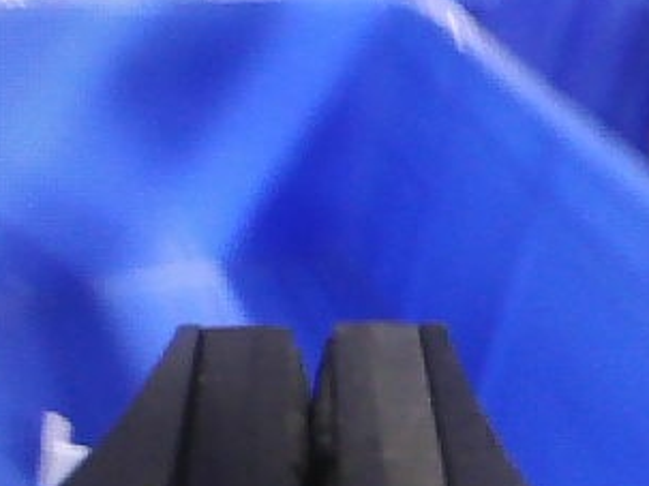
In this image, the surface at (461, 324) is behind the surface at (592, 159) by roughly 7.1 centimeters.
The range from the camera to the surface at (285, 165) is 53.9 centimeters.
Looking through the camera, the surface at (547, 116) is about 43.1 centimeters away.
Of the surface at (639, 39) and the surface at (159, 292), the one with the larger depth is the surface at (639, 39).
